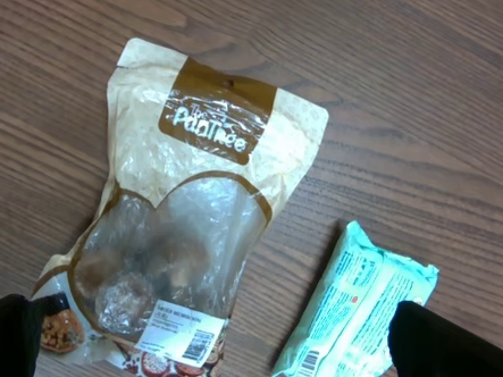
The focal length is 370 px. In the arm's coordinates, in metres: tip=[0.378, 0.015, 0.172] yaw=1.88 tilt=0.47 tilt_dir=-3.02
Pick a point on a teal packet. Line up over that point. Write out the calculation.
Teal packet: pixel (335, 358)
Going straight down, the gripper lands at: (188, 239)
Offset right in the picture ≈ 0.105 m
Offset up in the picture ≈ -0.087 m
Picture right, in the arm's axes = (cos(yaw), sin(yaw)) = (cos(1.88), sin(1.88)) = (-0.304, 0.953)
Picture up, in the arm's axes = (-sin(yaw), cos(yaw)) = (-0.953, -0.304)
Move = offset right × picture right + offset up × picture up = 0.105 × (-0.304, 0.953) + (-0.087) × (-0.953, -0.304) = (0.051, 0.127) m
Target = tip + move = (0.378, 0.015) + (0.051, 0.127) = (0.429, 0.142) m
Length of the move = √(0.051² + 0.127²) = 0.137 m
Already lined up (within 0.02 m)? 0.137 ≥ 0.02, so no
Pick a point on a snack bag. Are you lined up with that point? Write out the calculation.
Snack bag: pixel (216, 135)
Going straight down, the gripper lands at: (188, 239)
Offset right in the picture ≈ 0.018 m
Offset up in the picture ≈ 0.070 m
Picture right, in the arm's axes = (cos(yaw), sin(yaw)) = (cos(1.88), sin(1.88)) = (-0.304, 0.953)
Picture up, in the arm's axes = (-sin(yaw), cos(yaw)) = (-0.953, -0.304)
Move = offset right × picture right + offset up × picture up = 0.018 × (-0.304, 0.953) + 0.070 × (-0.953, -0.304) = (-0.072, -0.004) m
Target = tip + move = (0.378, 0.015) + (-0.072, -0.004) = (0.306, 0.011) m
Length of the move = √((-0.072)² + (-0.004)²) = 0.072 m
Lined up (within 0.02 m)? 0.072 ≥ 0.02, so no
